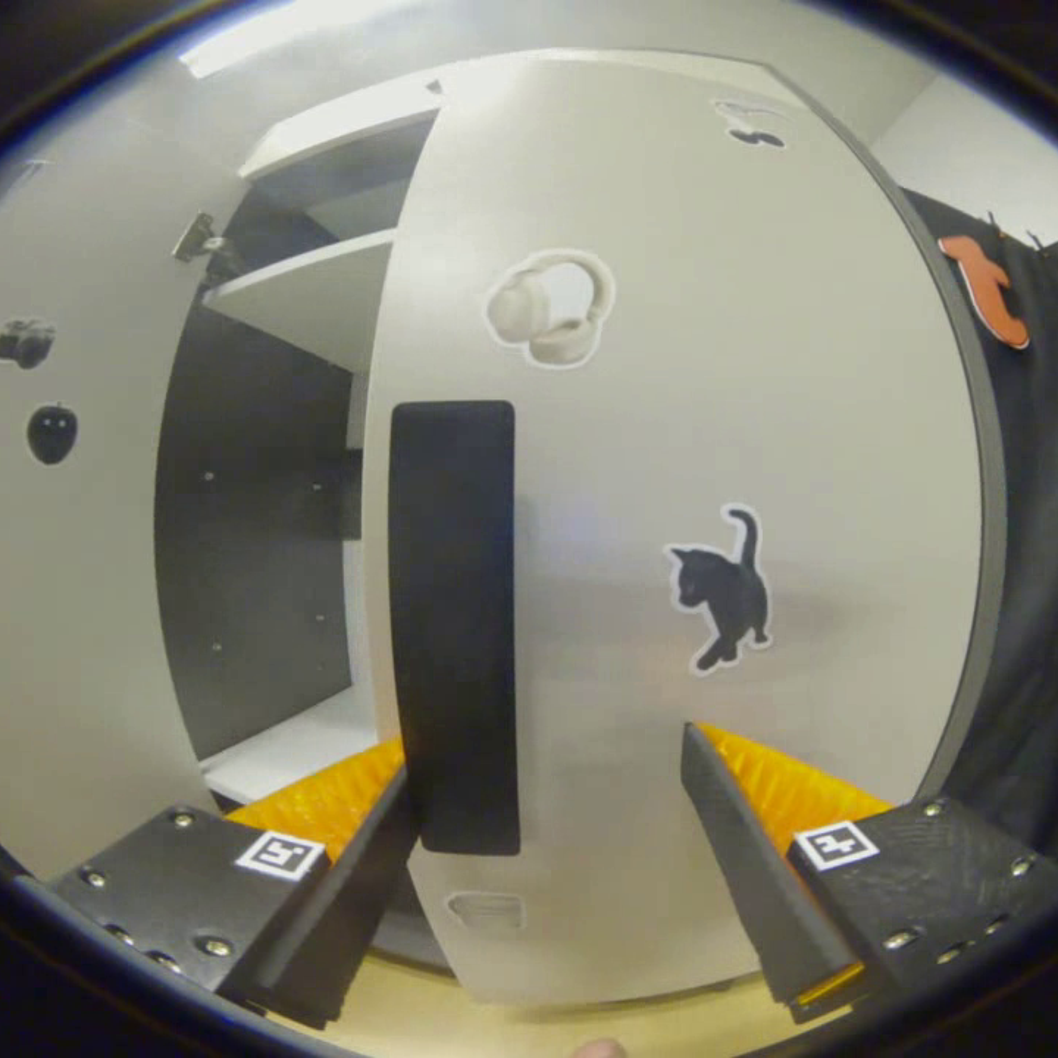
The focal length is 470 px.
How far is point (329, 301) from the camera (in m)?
0.312
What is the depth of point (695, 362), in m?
0.144
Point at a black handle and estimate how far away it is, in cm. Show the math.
Position in the image: (450, 435)
Edges: (390, 629), (512, 627)
Apparent size = sqrt((512 - 390)^2 + (629 - 627)^2) = 122 px
True size ≈ 3.1 cm
Distance = focal length * true size / apparent size = 470 * 3.1 / 122 = 11.9 cm
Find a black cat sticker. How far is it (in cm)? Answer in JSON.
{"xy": [717, 582], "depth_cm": 14.5}
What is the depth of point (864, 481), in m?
0.144
